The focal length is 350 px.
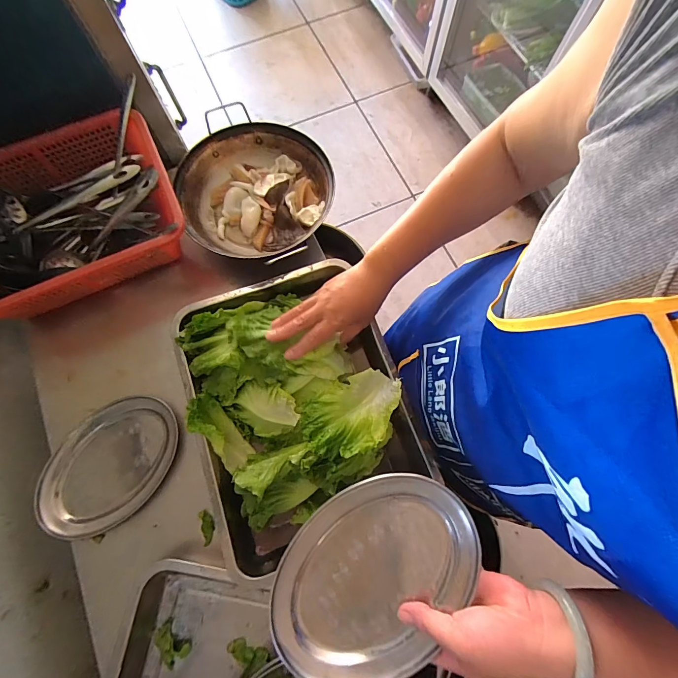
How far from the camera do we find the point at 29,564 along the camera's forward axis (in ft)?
1.53

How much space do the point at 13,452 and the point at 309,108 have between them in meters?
2.00

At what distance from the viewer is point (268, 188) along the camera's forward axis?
0.60 m

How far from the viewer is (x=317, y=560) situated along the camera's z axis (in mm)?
354

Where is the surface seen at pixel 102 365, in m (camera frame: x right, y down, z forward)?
(-0.373, 0.042, 0.550)

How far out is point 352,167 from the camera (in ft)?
5.66

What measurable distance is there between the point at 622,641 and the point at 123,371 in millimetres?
644

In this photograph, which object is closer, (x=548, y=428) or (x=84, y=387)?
(x=548, y=428)

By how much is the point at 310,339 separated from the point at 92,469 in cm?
36.8

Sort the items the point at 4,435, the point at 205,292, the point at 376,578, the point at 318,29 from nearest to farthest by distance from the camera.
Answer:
the point at 376,578
the point at 4,435
the point at 205,292
the point at 318,29

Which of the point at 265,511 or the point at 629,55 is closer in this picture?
the point at 629,55

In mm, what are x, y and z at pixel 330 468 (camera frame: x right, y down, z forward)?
(-10, 166, 446)

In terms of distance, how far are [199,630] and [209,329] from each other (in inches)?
15.67

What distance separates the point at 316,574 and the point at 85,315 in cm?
55.2

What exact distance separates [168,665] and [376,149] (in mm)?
1946

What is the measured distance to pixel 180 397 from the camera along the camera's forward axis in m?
0.54

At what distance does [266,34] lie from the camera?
72.85 inches

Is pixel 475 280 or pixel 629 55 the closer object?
pixel 629 55

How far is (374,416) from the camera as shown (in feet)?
1.54

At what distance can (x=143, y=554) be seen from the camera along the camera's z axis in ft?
1.56

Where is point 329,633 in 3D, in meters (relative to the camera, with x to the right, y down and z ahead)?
(-0.009, 0.280, 0.332)

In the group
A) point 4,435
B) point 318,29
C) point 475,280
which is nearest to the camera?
point 475,280

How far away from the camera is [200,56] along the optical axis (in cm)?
171.9
